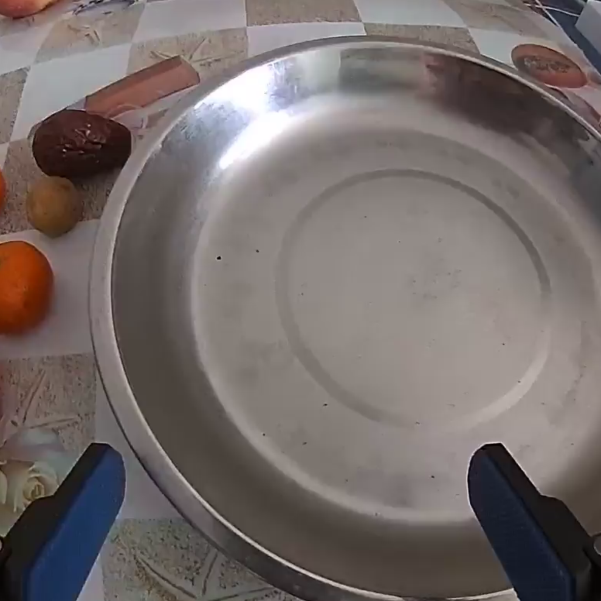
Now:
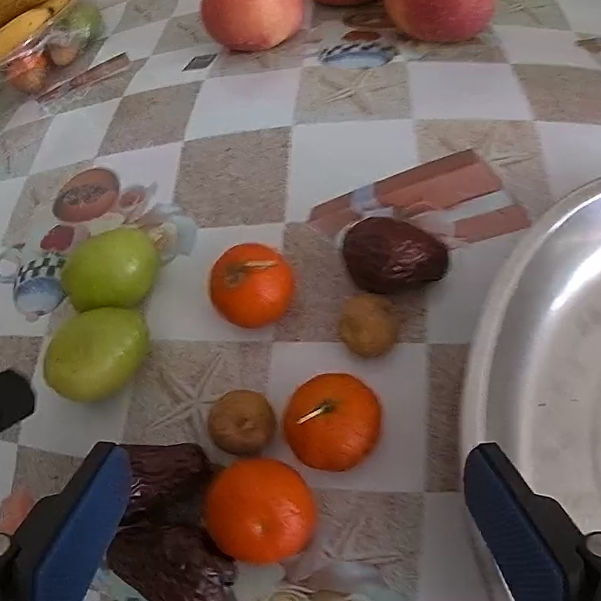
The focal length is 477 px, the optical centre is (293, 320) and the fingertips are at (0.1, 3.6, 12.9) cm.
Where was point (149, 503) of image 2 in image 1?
out of view
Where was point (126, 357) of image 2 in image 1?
out of view
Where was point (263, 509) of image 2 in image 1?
out of view
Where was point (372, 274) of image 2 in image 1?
[48, 156]
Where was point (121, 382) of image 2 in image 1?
out of view
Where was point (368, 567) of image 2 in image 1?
[48, 433]
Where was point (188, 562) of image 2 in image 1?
out of view
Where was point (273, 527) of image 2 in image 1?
out of view
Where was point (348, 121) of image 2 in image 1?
[78, 53]
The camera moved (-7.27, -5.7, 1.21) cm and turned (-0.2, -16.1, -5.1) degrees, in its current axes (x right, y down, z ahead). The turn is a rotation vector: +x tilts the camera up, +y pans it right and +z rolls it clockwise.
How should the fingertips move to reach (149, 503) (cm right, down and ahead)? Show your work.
Same point in image 1: out of view, so can't triangulate
Estimated depth ≈ 16.6 cm
Right of the camera ≈ -5.4 cm
Down from the camera ≈ 7.0 cm
Offset = (right, down, depth) - fingertips = (-5.4, 7.0, 16.6) - (0.1, 3.6, 12.9) = (-5.5, 3.4, 3.7) cm
Would the fingertips close on that exact spot? no
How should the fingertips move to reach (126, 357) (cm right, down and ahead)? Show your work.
Same point in image 1: out of view, so can't triangulate
Estimated depth ≈ 18.8 cm
Right of the camera ≈ -6.9 cm
Down from the camera ≈ 1.5 cm
Offset = (right, down, depth) - fingertips = (-6.9, 1.5, 18.8) - (0.1, 3.6, 12.9) = (-7.0, -2.1, 5.9) cm
Would the fingertips close on that exact spot? no
